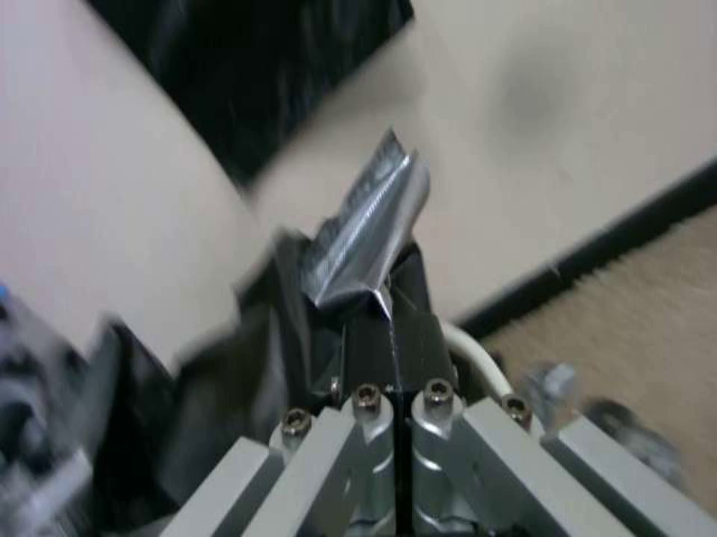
What's the spatial distance between the surface at <388, 106> and the surface at <134, 209> (inches)? Return JSON.
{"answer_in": 15.2}
Depth to the surface at <177, 51>, please. Answer in inches. Return JSON.
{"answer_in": 16.7}
For my depth test, please say which of the surface at <134, 209> and the surface at <388, 106> is the farther object. Return JSON.
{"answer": "surface at <134, 209>"}
